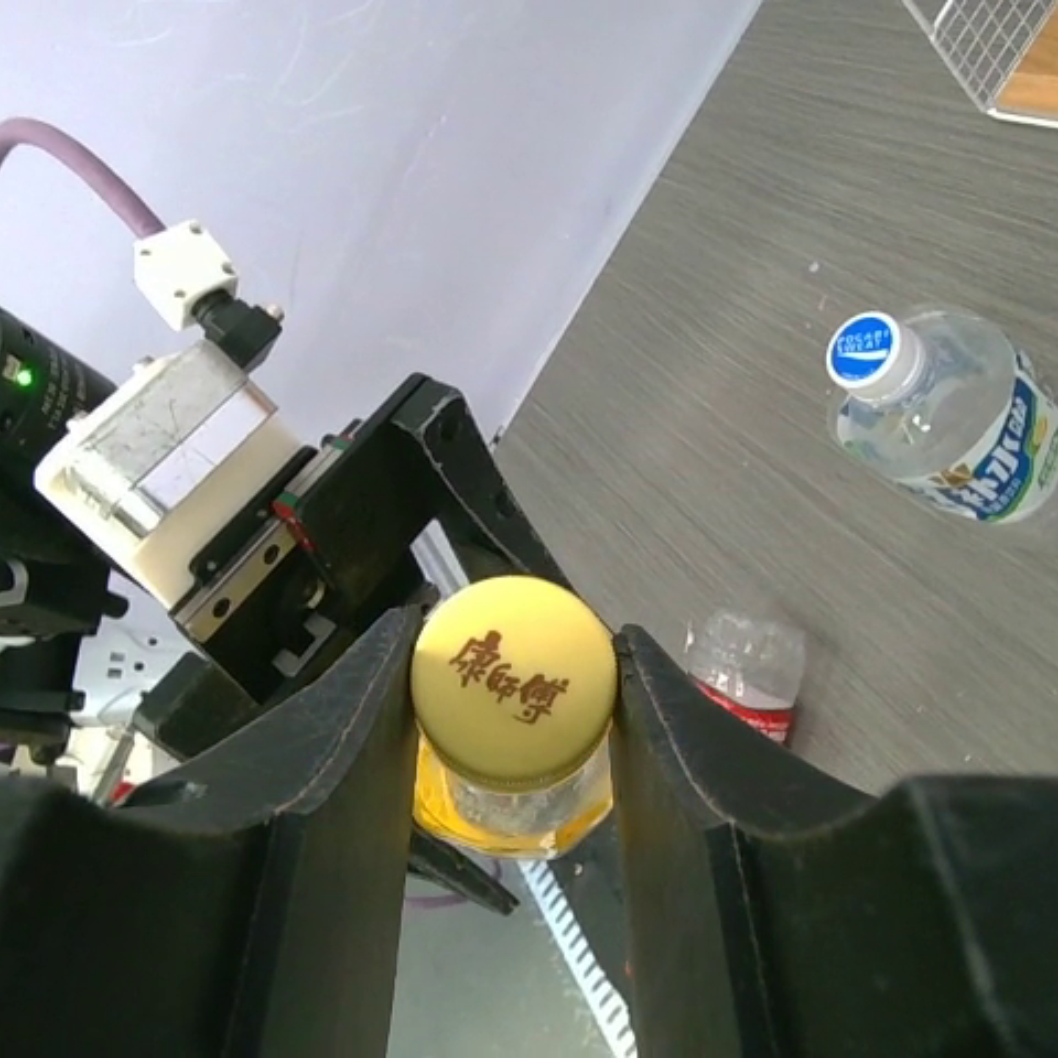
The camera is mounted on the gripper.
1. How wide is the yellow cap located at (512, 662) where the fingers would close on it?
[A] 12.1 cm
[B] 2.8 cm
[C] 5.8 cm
[B] 2.8 cm
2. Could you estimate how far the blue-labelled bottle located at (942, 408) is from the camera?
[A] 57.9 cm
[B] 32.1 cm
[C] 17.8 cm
[B] 32.1 cm
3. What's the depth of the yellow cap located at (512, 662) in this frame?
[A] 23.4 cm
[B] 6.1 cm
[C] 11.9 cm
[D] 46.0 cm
[C] 11.9 cm
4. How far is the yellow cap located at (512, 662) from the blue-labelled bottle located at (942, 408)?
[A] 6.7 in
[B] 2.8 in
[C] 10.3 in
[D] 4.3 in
[C] 10.3 in
